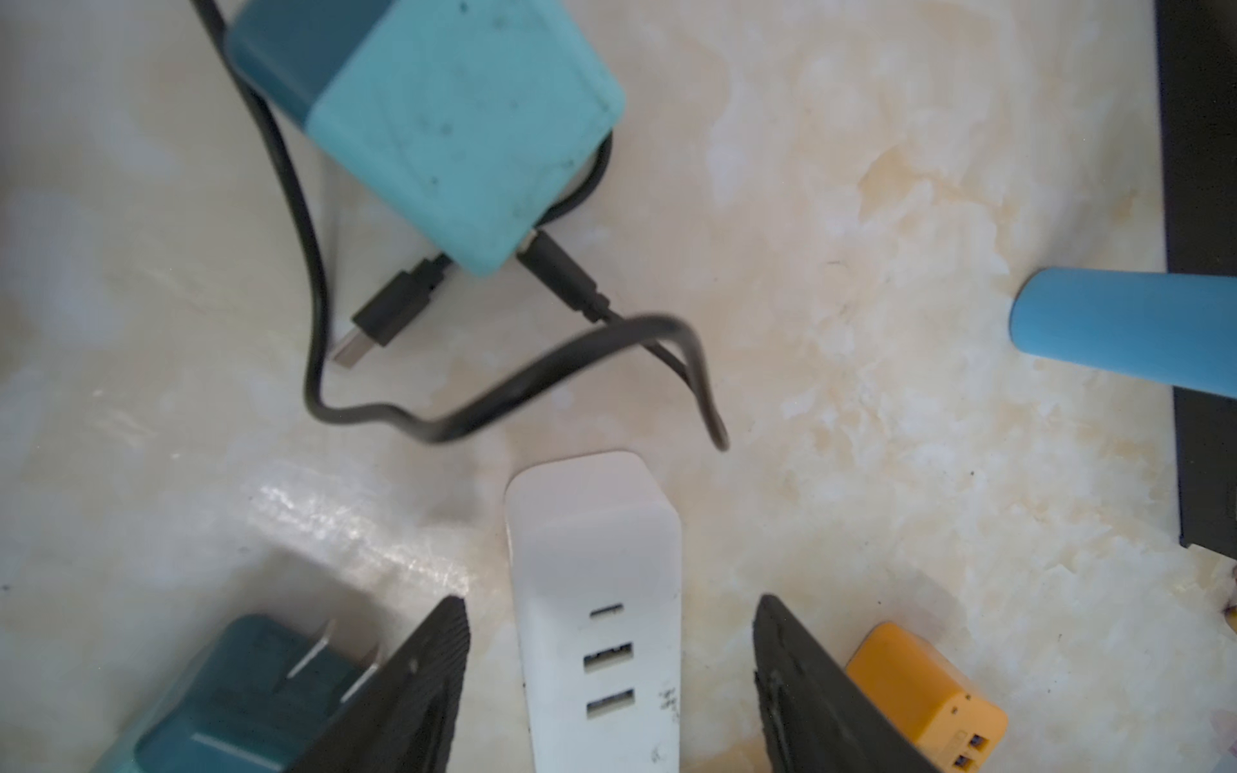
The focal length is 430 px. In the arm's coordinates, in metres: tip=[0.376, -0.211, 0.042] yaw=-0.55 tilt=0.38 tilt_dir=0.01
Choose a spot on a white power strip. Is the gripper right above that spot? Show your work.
White power strip: pixel (594, 533)
Where the gripper would land: (604, 601)
Offset right in the image ~ -0.002 m
Offset up in the image ~ 0.016 m
Image right, in the arm's axes = (cos(yaw), sin(yaw)) = (cos(-0.55), sin(-0.55)) = (0.853, -0.523)
Image up, in the arm's axes = (-sin(yaw), cos(yaw)) = (0.523, 0.853)
Move = offset right * image right + offset up * image up = -0.002 * (0.853, -0.523) + 0.016 * (0.523, 0.853) = (0.007, 0.015) m
Target = tip + move = (0.376, -0.211) + (0.007, 0.015) = (0.383, -0.196) m
Length of the move = sqrt(0.007**2 + 0.015**2) = 0.017 m
Lined up (within 0.02 m)? 0.017 < 0.02, so yes
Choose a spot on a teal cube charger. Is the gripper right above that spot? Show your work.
Teal cube charger: pixel (461, 100)
Where the gripper would land: (604, 601)
Offset right in the image ~ -0.023 m
Offset up in the image ~ 0.094 m
Image right, in the arm's axes = (cos(yaw), sin(yaw)) = (cos(-0.55), sin(-0.55)) = (0.853, -0.523)
Image up, in the arm's axes = (-sin(yaw), cos(yaw)) = (0.523, 0.853)
Move = offset right * image right + offset up * image up = -0.023 * (0.853, -0.523) + 0.094 * (0.523, 0.853) = (0.030, 0.092) m
Target = tip + move = (0.376, -0.211) + (0.030, 0.092) = (0.406, -0.119) m
Length of the move = sqrt(0.030**2 + 0.092**2) = 0.097 m
Lined up (within 0.02 m)? 0.097 >= 0.02, so no
